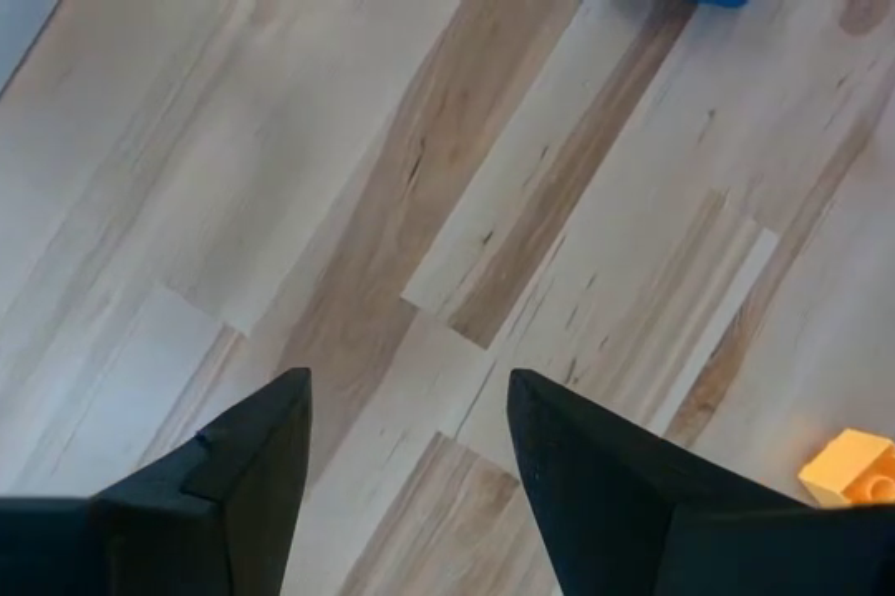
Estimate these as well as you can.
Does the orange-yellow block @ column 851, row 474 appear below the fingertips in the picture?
Yes.

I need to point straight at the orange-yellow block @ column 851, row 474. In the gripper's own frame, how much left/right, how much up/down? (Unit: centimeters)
It's 18.7 cm to the right and 8.5 cm down in the gripper's frame.

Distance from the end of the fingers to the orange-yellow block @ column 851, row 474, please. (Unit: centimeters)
Around 22.2 cm to the orange-yellow block @ column 851, row 474.

